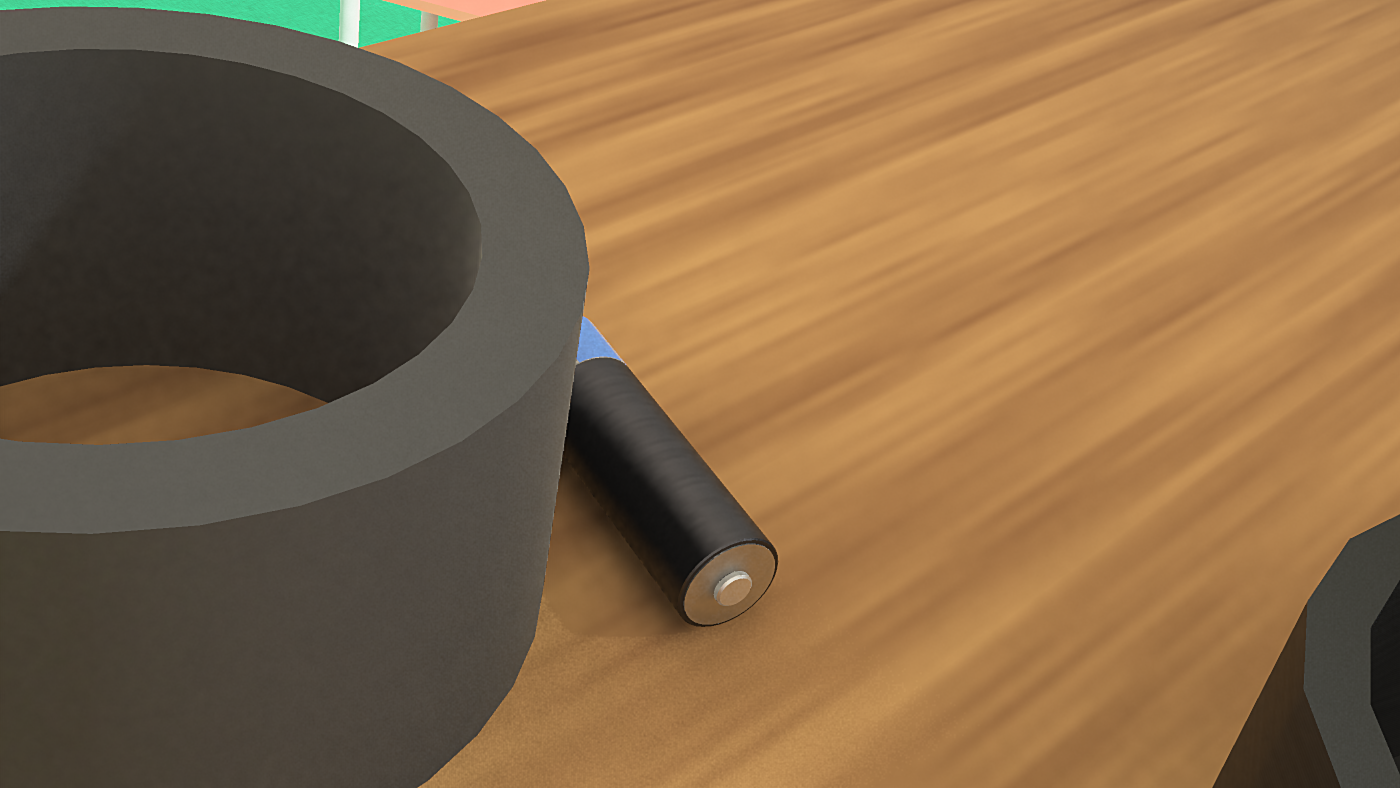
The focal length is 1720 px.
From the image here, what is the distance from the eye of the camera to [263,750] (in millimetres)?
166

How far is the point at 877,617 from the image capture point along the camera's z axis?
221 millimetres

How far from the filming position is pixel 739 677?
0.683 ft

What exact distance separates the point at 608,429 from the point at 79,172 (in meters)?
0.074

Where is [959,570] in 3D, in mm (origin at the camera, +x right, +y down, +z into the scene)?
(35, 24, 231)

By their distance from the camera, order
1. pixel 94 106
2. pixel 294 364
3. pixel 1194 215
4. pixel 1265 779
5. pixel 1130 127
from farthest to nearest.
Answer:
pixel 1130 127 > pixel 1194 215 > pixel 294 364 > pixel 94 106 > pixel 1265 779

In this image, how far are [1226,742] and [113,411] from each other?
150 millimetres

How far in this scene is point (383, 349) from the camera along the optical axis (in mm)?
225

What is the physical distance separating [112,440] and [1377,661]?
0.157 metres

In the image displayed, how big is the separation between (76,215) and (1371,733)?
16.4cm

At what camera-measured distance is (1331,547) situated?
0.813 ft

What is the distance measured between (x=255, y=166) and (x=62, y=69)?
26mm

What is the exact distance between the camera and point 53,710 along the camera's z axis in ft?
0.506

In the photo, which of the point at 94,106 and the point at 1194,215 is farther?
the point at 1194,215

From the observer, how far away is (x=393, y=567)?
0.162 m

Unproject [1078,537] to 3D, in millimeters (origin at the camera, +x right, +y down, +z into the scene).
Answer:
(53, 20, 240)

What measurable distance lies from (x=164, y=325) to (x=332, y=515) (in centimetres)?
9.3

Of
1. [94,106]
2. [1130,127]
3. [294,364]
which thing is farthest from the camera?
[1130,127]

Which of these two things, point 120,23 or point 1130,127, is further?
point 1130,127

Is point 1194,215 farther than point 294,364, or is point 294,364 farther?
point 1194,215

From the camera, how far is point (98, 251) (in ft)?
0.737

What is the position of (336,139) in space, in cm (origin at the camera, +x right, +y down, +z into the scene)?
(-4.5, -3.2, 21.3)

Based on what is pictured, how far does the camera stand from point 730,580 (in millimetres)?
208
